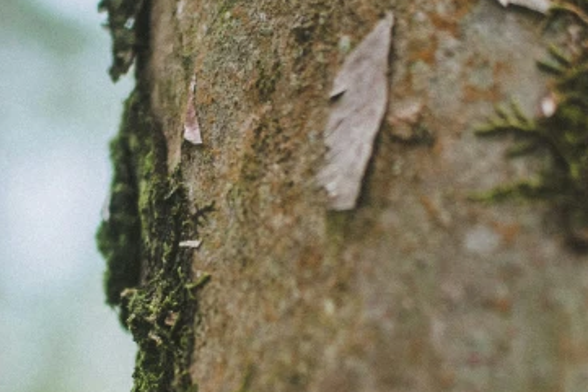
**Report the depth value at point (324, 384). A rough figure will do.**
7 in.

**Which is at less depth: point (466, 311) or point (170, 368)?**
Point (466, 311).

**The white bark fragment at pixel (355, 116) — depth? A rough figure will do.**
8 in.

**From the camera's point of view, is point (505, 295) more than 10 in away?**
No.

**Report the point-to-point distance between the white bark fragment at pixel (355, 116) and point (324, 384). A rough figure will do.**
2 in.

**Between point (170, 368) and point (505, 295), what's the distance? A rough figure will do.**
3 in.

